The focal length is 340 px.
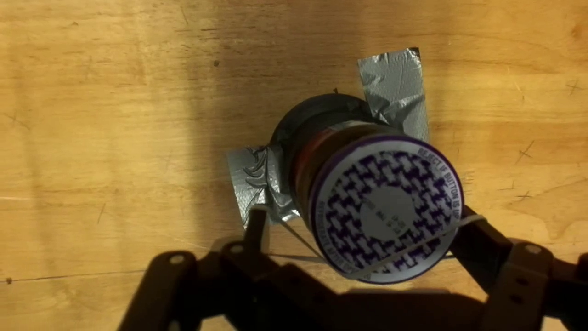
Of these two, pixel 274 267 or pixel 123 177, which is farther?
pixel 123 177

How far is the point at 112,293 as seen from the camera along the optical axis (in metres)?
0.284

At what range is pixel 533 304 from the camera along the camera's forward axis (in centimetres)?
8.2

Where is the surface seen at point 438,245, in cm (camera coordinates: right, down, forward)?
(6.1, 3.3, 14.5)

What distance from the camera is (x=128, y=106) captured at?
0.830 feet

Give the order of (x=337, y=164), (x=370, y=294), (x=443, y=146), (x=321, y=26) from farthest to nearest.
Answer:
(x=443, y=146)
(x=321, y=26)
(x=337, y=164)
(x=370, y=294)

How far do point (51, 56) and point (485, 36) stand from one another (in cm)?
32.5

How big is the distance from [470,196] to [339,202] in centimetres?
20.4

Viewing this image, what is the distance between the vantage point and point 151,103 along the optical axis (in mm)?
254

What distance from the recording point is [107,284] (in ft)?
0.925

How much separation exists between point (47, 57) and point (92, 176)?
9.1 centimetres

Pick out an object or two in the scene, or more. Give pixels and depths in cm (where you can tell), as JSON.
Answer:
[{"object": "rubber band", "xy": [415, 246]}, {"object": "lid", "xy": [388, 207], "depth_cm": 14.2}]

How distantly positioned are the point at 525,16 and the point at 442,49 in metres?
0.069

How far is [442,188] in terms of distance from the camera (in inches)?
5.61

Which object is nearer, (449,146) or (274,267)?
(274,267)

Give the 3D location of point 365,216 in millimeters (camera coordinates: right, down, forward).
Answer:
(29, 21, 141)

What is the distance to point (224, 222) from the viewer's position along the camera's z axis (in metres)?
0.279

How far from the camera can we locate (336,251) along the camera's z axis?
5.65 inches
